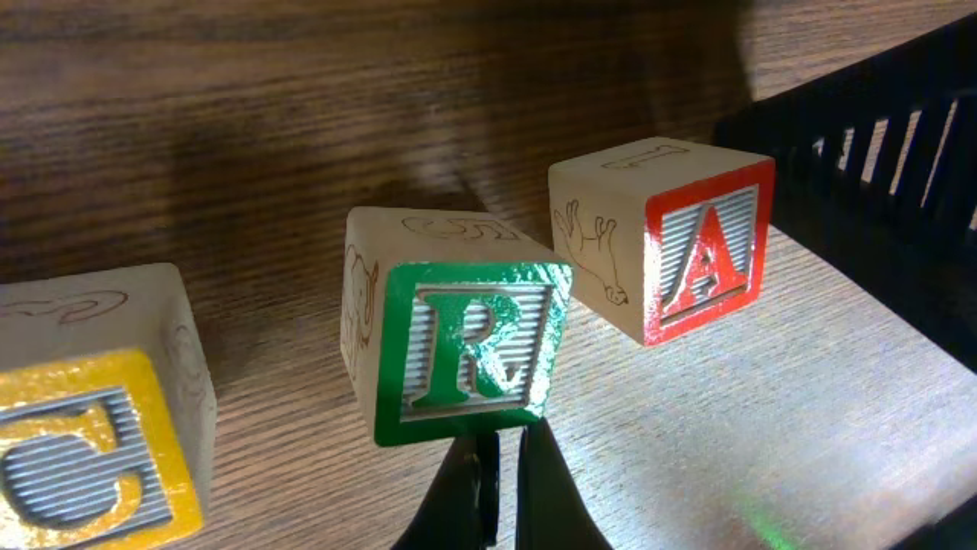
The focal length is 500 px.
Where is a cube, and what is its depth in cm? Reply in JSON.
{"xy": [660, 200], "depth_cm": 8.2}
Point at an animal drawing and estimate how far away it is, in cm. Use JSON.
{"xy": [361, 275], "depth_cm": 8.1}
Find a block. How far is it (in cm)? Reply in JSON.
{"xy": [455, 289], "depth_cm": 7.2}
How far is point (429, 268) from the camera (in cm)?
6.9
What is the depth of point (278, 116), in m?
0.081
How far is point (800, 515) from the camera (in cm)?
21.9
